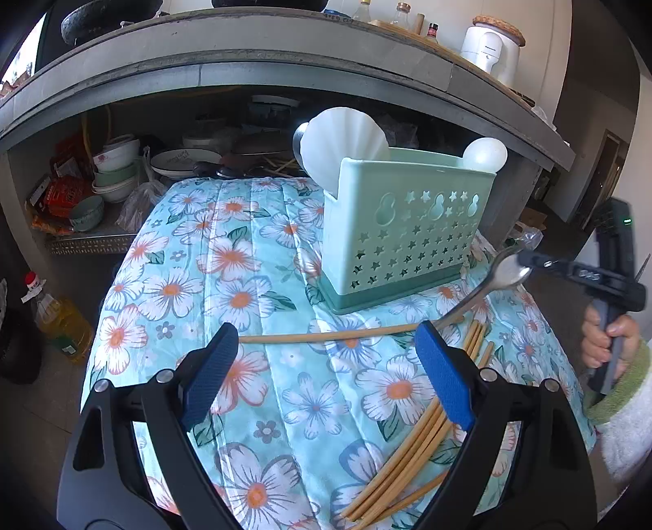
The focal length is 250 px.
Q1. Tell me the distance between the point at 320,268 and the point at 219,338. (in cm)
A1. 18.6 cm

Q2. What's the distance to the point at 406,171 from the camera position, in cm?
A2. 17.4 cm

Q3. Next: the point at 329,426 or the point at 192,231, which is closer to the camera?
A3. The point at 329,426

Q4. Tell me the distance from the viewpoint to the point at 356,305. (in cm)
A4. 23.7 cm

Q5. Quick one: depth of the point at 123,312, in cm?
A5. 17.2 cm

Q6. How far does the point at 219,338 lie from the point of view of this shot, in cm?
A6. 9.4 cm

Q7. If I'm looking through this camera, how far away is the point at 320,268, in cm?
A7. 27.5 cm

